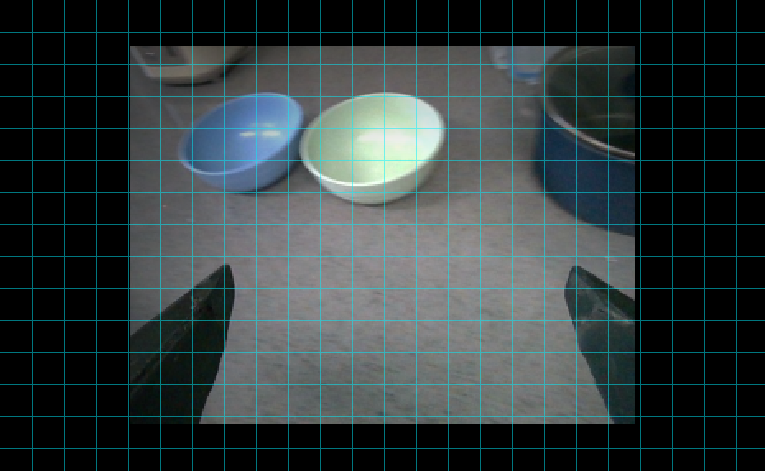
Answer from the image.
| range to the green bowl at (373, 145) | 42 cm |
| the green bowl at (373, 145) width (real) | 13 cm |
